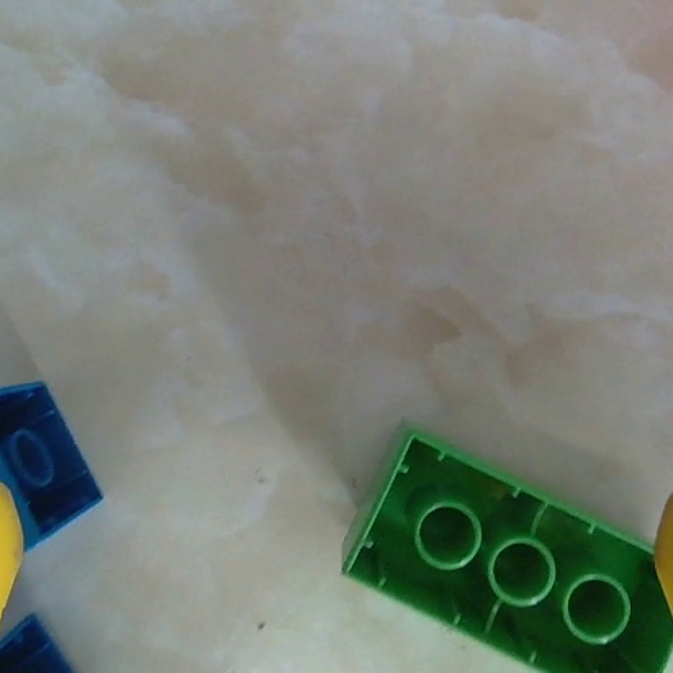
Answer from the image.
<question>wrist view, fingers at the green lego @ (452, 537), up or down?</question>
<answer>It has to go down to point at the green lego.</answer>
<question>tool tip to the blue brick @ (5, 434), distance please
No need to be exact.</question>
<answer>That's about 8 cm.</answer>
<question>The gripper must shift which way to line up with the green lego, left or right?</question>
<answer>Right for the green lego.</answer>
